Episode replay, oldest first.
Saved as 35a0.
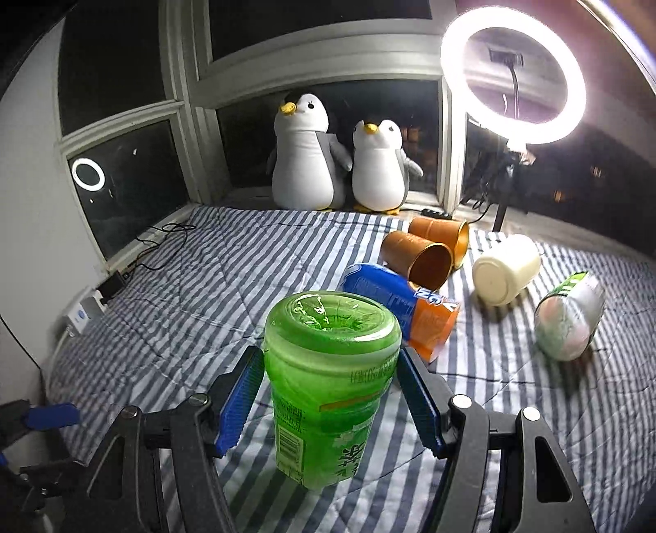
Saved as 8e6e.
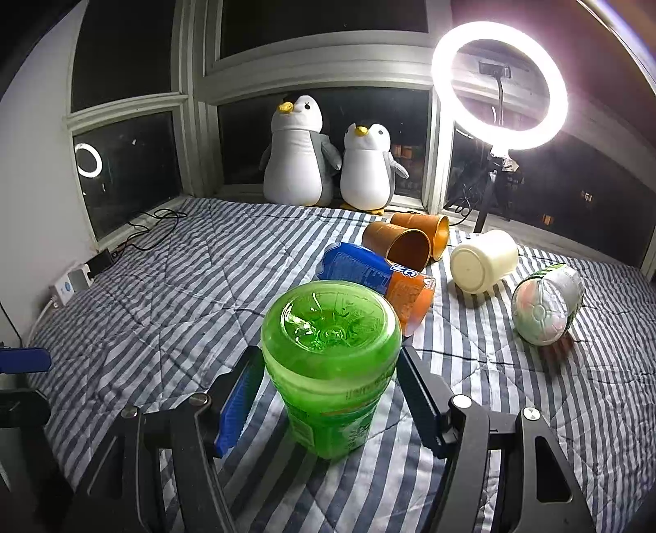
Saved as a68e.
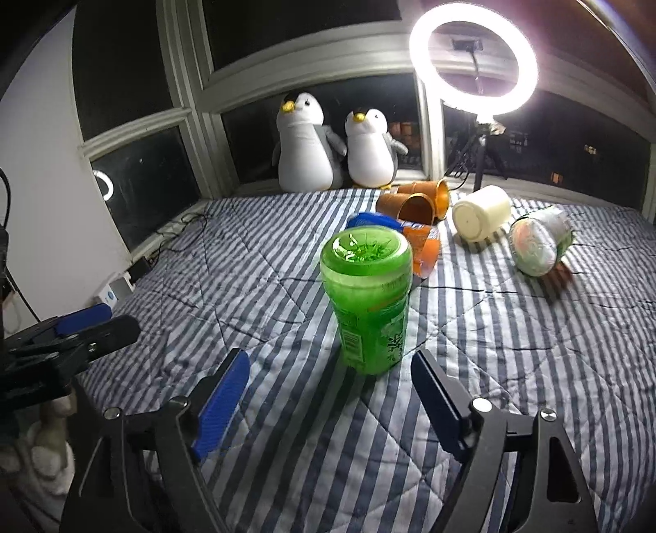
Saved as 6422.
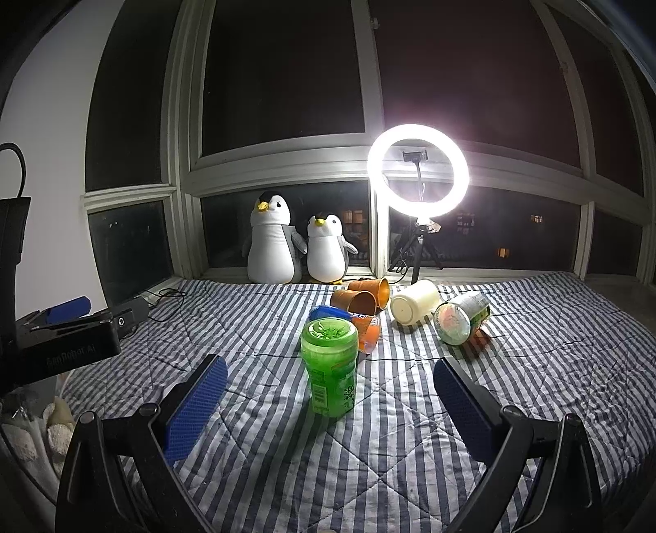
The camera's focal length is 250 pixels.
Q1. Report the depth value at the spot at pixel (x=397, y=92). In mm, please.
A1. 623

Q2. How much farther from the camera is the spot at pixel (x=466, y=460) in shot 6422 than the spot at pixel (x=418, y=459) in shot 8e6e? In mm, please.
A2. 56

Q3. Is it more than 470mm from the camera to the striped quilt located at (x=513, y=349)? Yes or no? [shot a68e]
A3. no

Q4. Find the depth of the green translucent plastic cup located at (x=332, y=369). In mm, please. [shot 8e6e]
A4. 95

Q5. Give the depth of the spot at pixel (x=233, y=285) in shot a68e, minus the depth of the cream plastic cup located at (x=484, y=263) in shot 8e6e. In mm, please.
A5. 100

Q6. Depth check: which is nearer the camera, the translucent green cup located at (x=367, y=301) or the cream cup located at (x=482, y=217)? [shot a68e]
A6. translucent green cup

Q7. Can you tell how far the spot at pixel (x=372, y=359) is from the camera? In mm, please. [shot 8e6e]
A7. 99

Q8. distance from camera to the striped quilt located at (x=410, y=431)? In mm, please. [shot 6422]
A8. 270

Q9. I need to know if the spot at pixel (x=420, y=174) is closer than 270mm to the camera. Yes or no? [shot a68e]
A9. no

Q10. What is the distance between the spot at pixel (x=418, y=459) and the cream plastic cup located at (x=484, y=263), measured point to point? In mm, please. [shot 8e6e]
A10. 242

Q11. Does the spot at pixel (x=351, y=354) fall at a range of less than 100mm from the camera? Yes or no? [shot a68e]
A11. no

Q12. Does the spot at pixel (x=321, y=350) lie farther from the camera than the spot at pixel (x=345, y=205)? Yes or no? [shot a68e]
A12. no

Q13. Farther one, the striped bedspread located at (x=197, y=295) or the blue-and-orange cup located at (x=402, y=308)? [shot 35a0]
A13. striped bedspread

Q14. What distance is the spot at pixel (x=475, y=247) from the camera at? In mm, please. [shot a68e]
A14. 351

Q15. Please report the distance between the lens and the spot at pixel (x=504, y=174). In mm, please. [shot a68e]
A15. 554

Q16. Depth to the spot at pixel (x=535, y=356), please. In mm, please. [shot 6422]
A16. 350

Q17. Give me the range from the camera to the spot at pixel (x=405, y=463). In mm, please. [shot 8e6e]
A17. 152

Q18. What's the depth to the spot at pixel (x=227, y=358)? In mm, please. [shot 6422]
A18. 432

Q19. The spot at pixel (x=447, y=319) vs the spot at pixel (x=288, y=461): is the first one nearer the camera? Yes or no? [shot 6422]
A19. no

